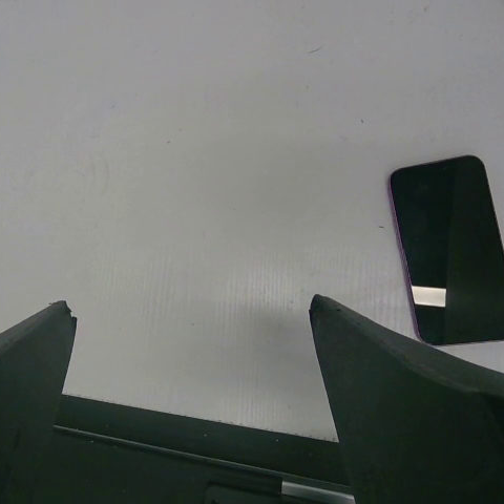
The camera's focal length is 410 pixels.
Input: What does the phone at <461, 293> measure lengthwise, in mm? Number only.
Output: 146
